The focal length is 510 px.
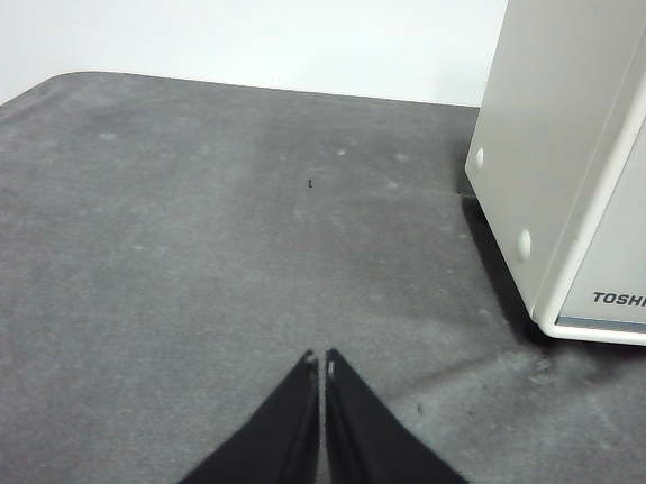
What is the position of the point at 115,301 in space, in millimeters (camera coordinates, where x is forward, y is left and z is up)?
(305, 124, -36)

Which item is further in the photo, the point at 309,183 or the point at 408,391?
the point at 309,183

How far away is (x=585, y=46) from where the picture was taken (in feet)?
0.80

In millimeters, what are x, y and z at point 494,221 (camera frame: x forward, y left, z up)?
(349, -117, 14)

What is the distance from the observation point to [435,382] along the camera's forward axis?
272 mm

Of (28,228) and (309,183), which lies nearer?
(28,228)

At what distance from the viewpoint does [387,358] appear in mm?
284

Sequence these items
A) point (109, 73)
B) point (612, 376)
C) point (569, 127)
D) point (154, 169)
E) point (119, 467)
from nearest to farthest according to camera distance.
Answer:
point (119, 467) < point (569, 127) < point (612, 376) < point (154, 169) < point (109, 73)

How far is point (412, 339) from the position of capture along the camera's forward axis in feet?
0.98

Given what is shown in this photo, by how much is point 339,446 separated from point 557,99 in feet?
0.80

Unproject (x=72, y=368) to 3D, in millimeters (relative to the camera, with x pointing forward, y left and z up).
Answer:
(260, 127, -65)

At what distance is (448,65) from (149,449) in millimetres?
590

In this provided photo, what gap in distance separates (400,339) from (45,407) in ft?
0.61

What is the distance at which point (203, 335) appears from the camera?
287 mm

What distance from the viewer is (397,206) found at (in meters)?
0.43

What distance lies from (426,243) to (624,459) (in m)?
0.19

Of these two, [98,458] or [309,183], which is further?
[309,183]

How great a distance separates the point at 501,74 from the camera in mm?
366

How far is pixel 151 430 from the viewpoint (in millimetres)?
234

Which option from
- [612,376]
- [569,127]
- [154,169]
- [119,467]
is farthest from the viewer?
[154,169]

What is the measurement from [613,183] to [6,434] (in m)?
0.29

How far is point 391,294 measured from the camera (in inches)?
13.07

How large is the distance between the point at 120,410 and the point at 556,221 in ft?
0.76
